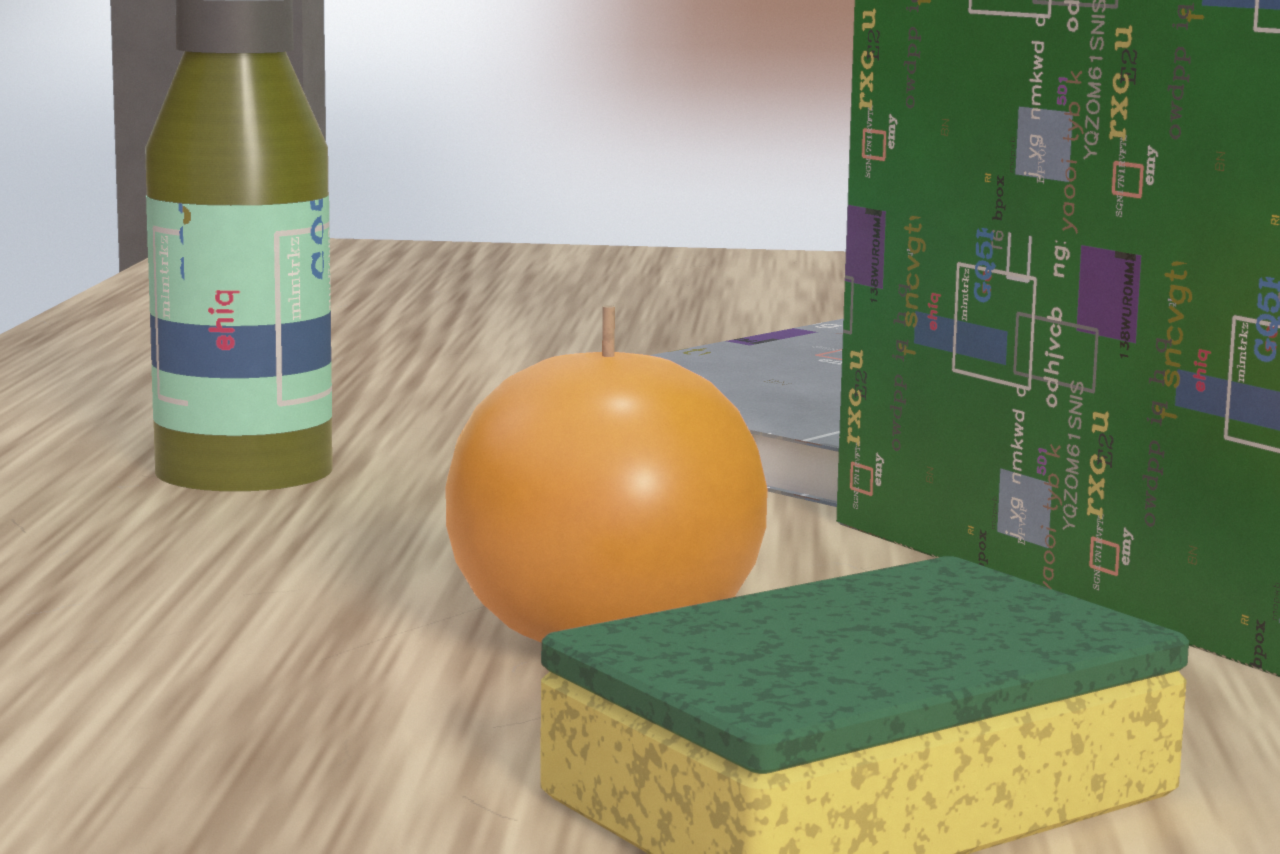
Q: Measure the straight-line distance from the sponge at (862, 716) to the spot at pixel (89, 364). Give it in mm.
A: 467 mm
Q: Measure the straight-line distance from the bottle at (239, 258) to the spot at pixel (937, 293). Give it in mm.
A: 179 mm
Q: Measure the straight-line distance from the spot at pixel (1131, 272) to the spot at pixel (279, 256). Give it in mm.
A: 222 mm
Q: Measure the straight-line distance from the spot at pixel (334, 386) to the spot at pixel (891, 432). Give it in mm.
A: 239 mm
Q: what depth is the sponge at (862, 716) at
Give it in mm.
A: 354 mm
Q: Which is further into the scene, the spot at pixel (334, 386) or the bottle at (239, 258)?
A: the spot at pixel (334, 386)
Q: Out of the spot at pixel (279, 256) and the spot at pixel (1131, 272), which one is the farther away?
A: the spot at pixel (279, 256)
